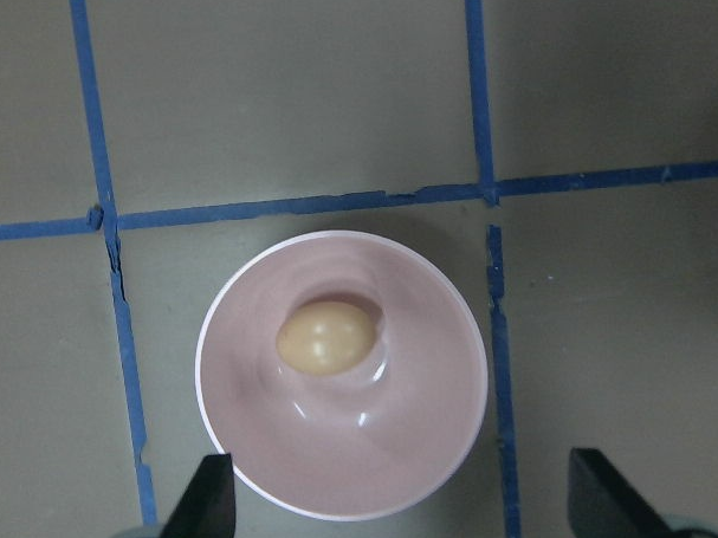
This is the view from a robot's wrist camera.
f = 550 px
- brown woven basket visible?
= no
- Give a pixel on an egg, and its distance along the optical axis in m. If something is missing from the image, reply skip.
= <324, 338>, 0.31m
